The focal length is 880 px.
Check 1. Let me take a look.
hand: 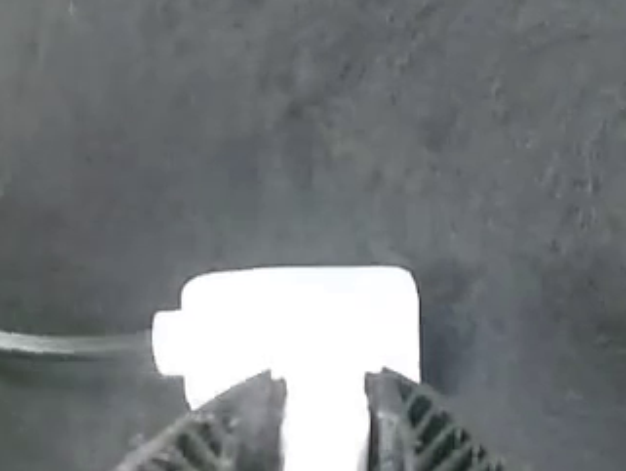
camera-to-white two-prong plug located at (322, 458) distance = 4.7 inches.
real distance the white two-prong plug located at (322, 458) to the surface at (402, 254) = 3.3 inches.
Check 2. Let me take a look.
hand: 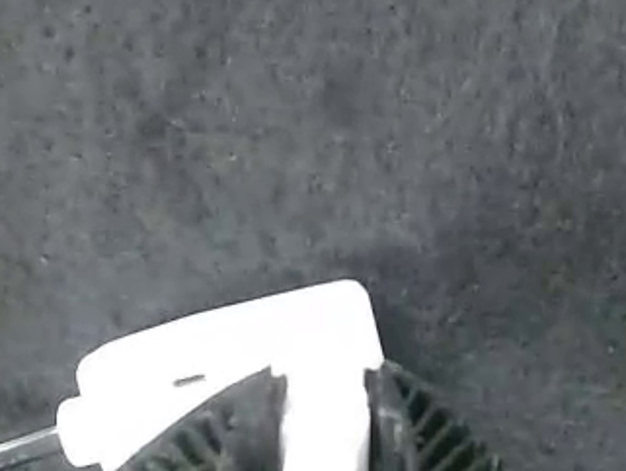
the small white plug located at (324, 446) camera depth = 4.7 inches.
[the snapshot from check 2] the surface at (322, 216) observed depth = 6.0 inches.
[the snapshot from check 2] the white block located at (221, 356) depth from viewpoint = 5.6 inches.
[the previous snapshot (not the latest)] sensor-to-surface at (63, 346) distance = 8.2 inches.
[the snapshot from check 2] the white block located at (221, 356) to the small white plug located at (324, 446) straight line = 1.2 inches.
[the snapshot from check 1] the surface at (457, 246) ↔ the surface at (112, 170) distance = 3.2 inches.
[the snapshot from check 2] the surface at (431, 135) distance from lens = 5.8 inches.
